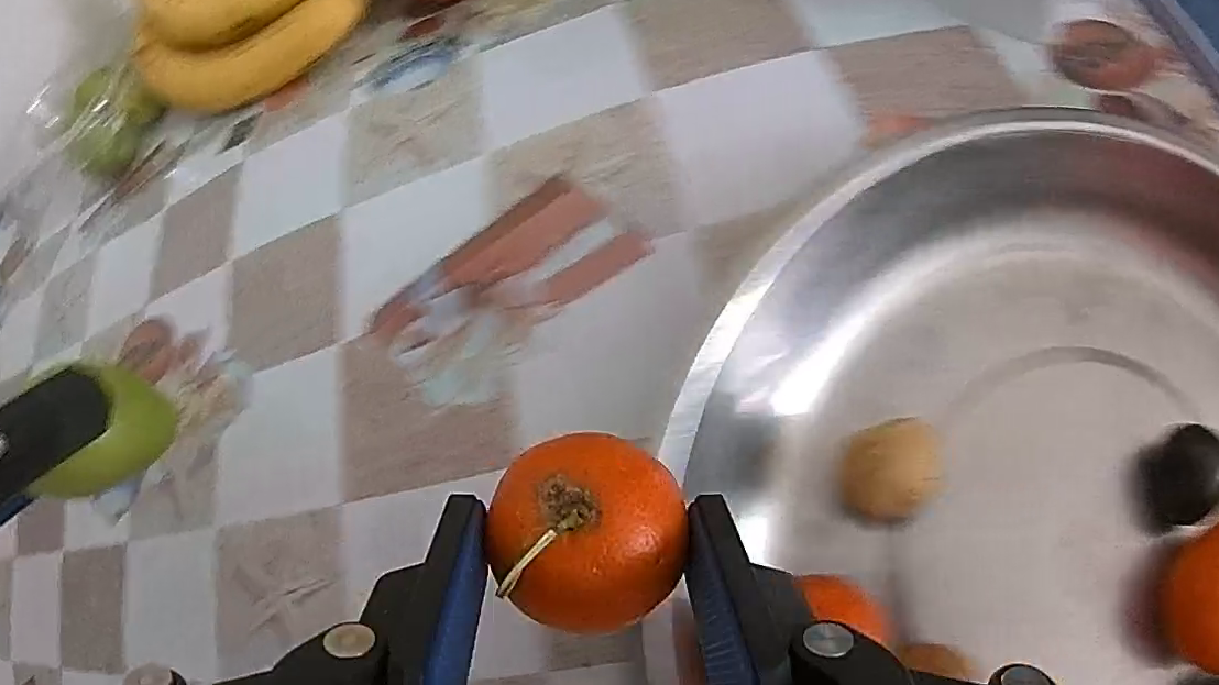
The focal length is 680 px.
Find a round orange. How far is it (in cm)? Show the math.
Pixel: (610, 500)
Edge pixels: (485, 532), (687, 532)
Size in the image = 687 - 485 = 202 px
Actual size ≈ 3.4 cm
Depth = focal length * actual size / size in the image = 680 * 3.4 / 202 = 11.4 cm
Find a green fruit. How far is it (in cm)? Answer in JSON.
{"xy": [144, 421], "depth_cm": 14.9}
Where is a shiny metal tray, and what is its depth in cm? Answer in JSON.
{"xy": [1062, 287], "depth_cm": 15.9}
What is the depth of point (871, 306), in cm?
17.3
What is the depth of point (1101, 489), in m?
0.137
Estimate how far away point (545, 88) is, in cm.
25.3
